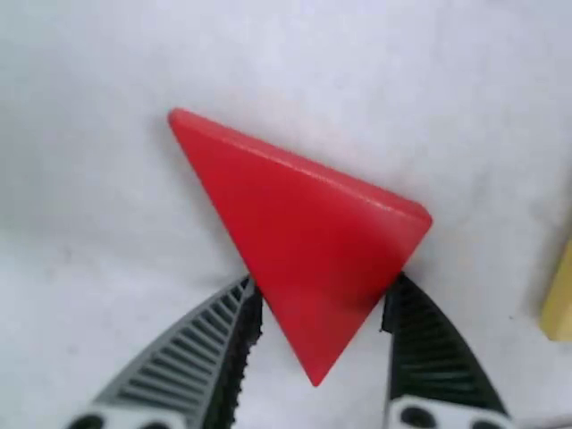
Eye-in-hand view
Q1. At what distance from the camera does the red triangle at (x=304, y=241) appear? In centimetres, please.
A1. Roughly 10.8cm from the viewpoint.

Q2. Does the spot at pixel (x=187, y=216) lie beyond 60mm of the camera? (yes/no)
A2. Yes

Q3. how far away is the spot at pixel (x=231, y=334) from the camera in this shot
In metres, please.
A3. Roughly 0.098m from the viewpoint.

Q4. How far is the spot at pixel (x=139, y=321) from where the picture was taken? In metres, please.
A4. About 0.133m from the camera.

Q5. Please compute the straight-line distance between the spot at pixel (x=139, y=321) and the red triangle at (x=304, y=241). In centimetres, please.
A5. Close to 6.4cm.

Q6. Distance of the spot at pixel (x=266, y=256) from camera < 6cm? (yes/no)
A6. No

